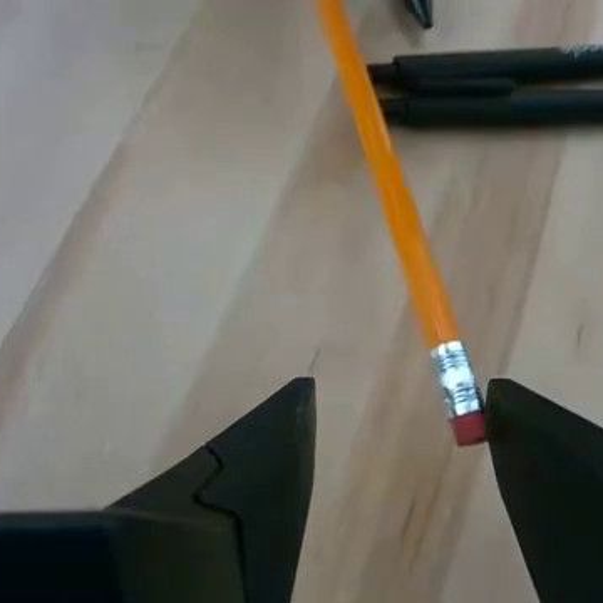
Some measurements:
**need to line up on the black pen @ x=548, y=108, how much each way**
The move is 5.2cm to the right and 5.6cm up.

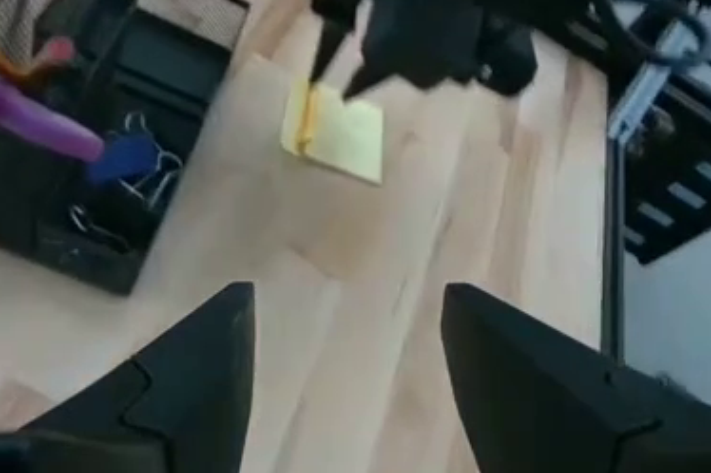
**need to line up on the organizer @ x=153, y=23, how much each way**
The move is 10.9cm to the left and 2.7cm up.

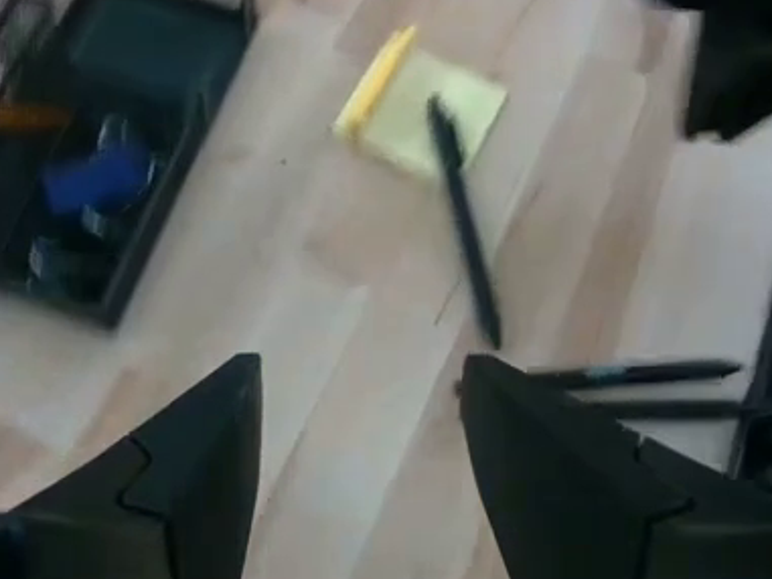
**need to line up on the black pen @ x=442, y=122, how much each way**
The move is 6.7cm to the right and 0.6cm up.

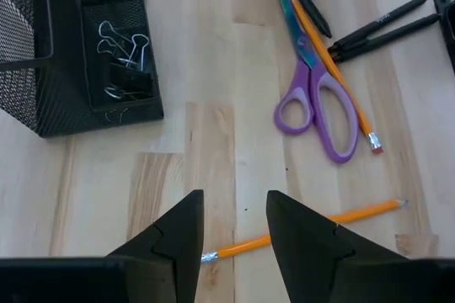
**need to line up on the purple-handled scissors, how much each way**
The move is 8.5cm to the right and 3.4cm up.

